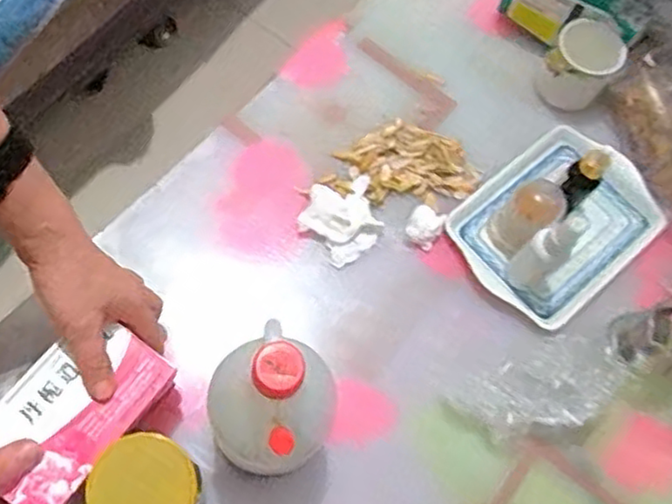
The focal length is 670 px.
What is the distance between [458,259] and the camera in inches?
24.79

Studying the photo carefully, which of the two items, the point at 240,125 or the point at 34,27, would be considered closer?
the point at 240,125

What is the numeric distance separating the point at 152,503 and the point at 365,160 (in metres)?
0.371

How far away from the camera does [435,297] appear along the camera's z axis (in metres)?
0.614

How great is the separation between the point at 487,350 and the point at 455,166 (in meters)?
0.184

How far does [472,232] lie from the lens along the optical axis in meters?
0.644

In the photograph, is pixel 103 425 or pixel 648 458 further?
pixel 648 458

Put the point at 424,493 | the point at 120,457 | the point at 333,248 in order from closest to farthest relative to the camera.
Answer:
the point at 120,457
the point at 424,493
the point at 333,248

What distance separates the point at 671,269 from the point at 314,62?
397mm

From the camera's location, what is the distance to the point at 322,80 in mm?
688

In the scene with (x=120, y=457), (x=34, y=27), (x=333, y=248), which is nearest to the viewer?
(x=120, y=457)

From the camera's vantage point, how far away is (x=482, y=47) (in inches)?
29.14

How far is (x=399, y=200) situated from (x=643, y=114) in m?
0.255

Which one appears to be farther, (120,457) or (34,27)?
(34,27)

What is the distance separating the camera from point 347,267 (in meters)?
0.618

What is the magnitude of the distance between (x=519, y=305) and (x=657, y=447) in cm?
16.7

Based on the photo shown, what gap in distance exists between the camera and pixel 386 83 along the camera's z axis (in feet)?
2.298

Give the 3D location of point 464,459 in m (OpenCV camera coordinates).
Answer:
(0.107, 0.172, 0.565)

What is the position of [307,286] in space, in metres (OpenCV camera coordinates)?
(-0.026, 0.031, 0.606)

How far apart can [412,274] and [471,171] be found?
124 mm

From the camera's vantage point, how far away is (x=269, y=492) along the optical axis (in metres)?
0.541

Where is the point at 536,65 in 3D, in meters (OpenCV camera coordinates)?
(0.211, -0.197, 0.723)

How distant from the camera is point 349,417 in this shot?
56.4 cm
